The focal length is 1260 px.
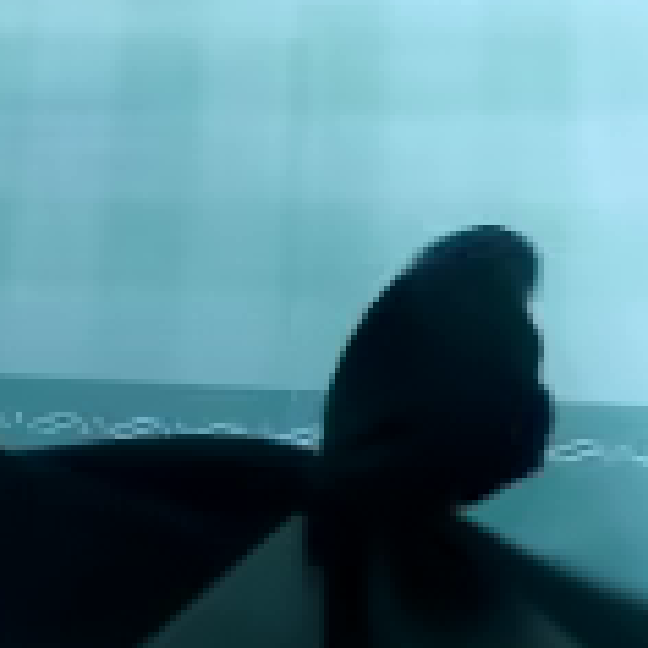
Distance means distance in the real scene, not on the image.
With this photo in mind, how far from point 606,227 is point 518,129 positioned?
0.056 m

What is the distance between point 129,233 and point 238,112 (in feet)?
0.233

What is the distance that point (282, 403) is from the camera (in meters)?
0.516

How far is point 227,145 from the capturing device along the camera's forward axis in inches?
21.40

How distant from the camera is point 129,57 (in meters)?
0.559

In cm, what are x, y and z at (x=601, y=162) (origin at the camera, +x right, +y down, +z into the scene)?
(11.3, -6.6, 50.8)

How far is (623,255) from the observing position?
50.0 centimetres

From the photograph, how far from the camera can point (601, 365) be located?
49.3cm

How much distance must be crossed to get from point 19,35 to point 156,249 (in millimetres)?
124

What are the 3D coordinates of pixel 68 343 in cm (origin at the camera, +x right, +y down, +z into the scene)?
(-10.9, 0.8, 53.9)

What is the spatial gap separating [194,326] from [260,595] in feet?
1.258

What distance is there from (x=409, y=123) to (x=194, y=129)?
9.4 cm

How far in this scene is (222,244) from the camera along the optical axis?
53.6 centimetres

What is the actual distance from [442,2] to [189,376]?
19.2 cm

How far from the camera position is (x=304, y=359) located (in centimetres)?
51.9

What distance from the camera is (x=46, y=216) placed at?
1.815ft

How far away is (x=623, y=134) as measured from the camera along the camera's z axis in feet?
1.668

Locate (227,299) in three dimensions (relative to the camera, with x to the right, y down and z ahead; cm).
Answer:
(-4.0, -1.0, 53.1)
